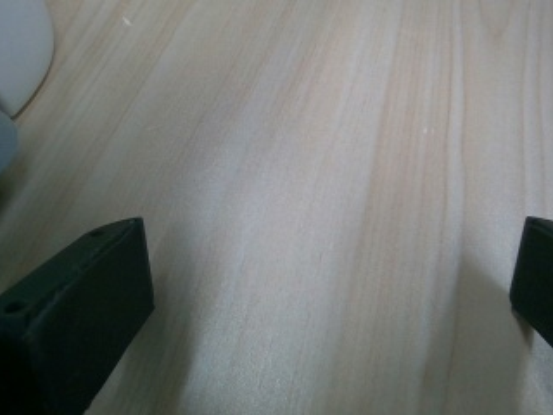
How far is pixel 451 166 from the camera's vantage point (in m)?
0.114

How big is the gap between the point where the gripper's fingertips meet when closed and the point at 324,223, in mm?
7

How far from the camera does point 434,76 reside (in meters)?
0.131

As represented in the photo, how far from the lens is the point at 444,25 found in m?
0.143

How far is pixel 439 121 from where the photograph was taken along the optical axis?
0.399 feet

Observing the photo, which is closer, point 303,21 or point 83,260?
point 83,260

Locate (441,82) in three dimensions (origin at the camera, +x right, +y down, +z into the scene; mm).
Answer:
(59, -44, 130)

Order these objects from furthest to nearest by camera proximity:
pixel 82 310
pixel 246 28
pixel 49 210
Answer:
pixel 246 28, pixel 49 210, pixel 82 310

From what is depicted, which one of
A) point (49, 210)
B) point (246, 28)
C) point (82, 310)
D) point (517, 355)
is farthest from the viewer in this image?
point (246, 28)

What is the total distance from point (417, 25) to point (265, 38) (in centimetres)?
6.0

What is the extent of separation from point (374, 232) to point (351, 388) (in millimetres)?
41

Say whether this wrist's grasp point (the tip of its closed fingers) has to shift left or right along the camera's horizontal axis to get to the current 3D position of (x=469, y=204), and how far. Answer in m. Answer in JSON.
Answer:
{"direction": "right", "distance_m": 0.042}

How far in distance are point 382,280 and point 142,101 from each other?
97mm

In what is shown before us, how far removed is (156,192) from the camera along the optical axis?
113 mm

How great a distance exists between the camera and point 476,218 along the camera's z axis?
0.106 metres

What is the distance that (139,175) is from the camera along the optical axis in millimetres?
116

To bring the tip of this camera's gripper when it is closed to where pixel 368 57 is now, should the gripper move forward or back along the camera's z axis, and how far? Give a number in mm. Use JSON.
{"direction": "forward", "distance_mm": 23}

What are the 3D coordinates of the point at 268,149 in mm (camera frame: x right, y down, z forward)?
(-2, -18, 119)

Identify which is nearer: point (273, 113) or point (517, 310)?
point (517, 310)

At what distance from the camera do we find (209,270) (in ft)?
0.334

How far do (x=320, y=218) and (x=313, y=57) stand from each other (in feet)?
0.213

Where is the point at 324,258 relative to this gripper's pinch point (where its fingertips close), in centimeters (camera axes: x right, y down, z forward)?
(-0.2, 0.6, -1.1)

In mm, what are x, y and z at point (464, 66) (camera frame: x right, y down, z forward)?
(68, -51, 133)

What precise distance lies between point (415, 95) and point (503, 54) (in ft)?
0.137

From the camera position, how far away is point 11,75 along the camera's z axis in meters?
0.116

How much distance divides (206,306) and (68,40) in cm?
11.6

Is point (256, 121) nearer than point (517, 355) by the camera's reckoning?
No
